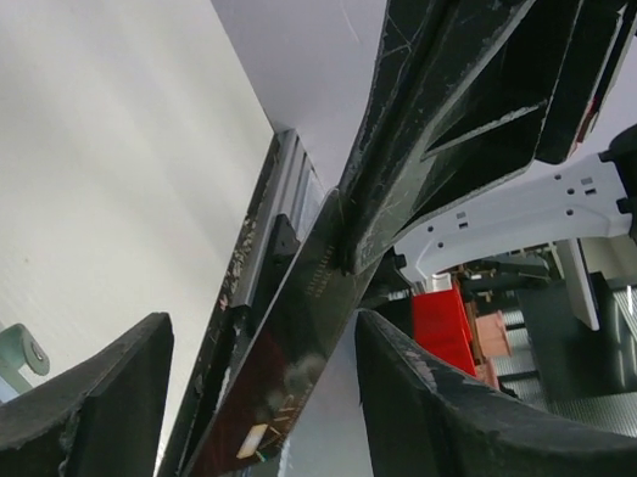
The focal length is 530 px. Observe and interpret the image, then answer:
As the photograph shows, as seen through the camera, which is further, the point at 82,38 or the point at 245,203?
the point at 245,203

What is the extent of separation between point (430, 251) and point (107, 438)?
452 millimetres

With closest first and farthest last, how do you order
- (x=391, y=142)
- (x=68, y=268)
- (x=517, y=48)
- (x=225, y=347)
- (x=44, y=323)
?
(x=391, y=142) < (x=517, y=48) < (x=44, y=323) < (x=68, y=268) < (x=225, y=347)

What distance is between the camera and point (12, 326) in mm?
251

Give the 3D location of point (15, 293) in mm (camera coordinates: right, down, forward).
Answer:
(-161, 29, 264)

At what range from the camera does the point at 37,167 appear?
0.985 feet

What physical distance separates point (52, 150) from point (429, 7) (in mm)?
263

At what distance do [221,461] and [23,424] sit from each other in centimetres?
9.4

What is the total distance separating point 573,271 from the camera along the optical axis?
1.12 meters

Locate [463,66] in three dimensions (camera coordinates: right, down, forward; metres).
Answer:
(0.036, -0.044, 0.138)

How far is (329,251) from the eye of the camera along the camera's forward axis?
15.2 centimetres

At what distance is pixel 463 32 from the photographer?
0.14 m

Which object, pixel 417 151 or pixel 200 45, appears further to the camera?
pixel 200 45

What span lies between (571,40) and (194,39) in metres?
0.47

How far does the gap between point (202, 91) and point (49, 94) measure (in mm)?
231

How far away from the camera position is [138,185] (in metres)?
0.39

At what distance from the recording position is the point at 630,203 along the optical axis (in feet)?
1.46

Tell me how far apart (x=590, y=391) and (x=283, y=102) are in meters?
4.01

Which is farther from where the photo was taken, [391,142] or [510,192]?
[510,192]

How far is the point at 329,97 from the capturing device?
30.30 inches

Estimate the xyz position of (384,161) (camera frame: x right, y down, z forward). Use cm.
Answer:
(1.7, -2.1, 14.4)

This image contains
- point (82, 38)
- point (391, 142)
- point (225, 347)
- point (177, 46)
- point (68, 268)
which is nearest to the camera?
point (391, 142)

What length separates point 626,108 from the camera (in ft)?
2.23
